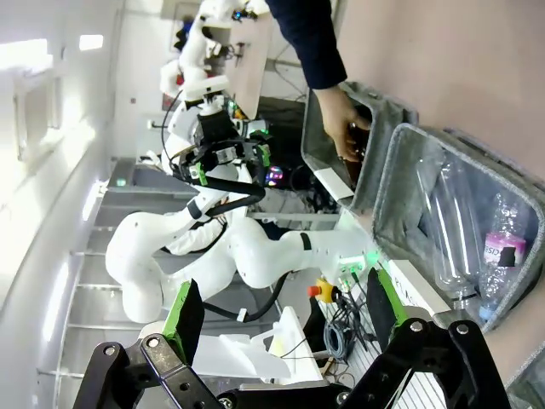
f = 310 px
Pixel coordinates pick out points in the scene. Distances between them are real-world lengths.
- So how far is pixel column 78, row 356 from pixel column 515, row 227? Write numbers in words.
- one hundred twenty-four inches
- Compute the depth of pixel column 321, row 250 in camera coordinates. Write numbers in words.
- thirty-four inches
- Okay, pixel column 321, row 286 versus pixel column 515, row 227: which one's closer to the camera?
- pixel column 515, row 227
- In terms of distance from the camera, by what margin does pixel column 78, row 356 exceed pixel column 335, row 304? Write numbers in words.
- forty-eight inches
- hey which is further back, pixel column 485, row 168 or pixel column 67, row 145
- pixel column 67, row 145
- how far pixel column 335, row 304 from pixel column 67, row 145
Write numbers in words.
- one hundred thirty inches
